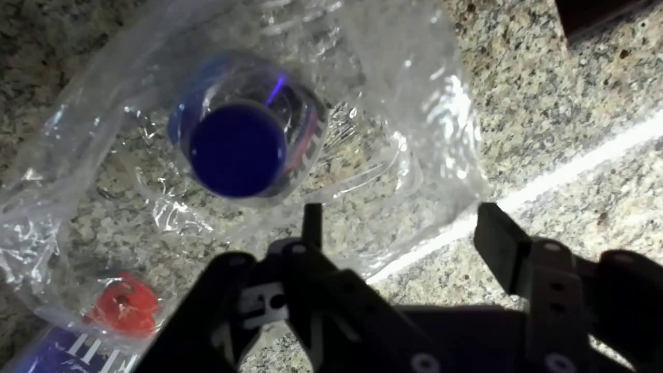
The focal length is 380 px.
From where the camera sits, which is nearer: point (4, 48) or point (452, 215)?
point (4, 48)

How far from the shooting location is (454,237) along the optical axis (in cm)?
34.0

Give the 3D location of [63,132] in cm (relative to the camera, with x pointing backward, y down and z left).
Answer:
(-27.2, -3.9, 19.3)

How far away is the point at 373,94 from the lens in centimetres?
29.7

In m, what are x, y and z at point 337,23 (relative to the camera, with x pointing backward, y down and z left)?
(-0.280, -0.121, -0.003)

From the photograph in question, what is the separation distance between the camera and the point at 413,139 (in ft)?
1.022

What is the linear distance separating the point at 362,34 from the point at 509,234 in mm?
203

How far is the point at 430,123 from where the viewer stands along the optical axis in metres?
0.310

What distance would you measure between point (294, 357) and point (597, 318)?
28.5 cm

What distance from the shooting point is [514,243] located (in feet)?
0.435

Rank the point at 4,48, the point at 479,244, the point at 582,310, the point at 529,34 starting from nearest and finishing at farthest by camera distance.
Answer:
1. the point at 582,310
2. the point at 479,244
3. the point at 4,48
4. the point at 529,34

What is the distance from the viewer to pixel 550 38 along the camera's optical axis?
1.005 feet

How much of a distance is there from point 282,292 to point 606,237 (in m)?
0.370

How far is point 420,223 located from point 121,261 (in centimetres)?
24.8

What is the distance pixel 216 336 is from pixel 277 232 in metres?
0.230

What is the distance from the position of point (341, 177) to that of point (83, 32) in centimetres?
20.8

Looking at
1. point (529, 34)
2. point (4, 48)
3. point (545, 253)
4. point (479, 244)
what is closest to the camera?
point (545, 253)

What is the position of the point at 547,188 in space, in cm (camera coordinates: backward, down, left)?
(-34.1, 0.1, -19.1)

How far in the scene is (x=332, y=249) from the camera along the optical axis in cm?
32.6

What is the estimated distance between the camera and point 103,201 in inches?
11.34

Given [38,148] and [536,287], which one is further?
[38,148]

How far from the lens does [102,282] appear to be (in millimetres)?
303
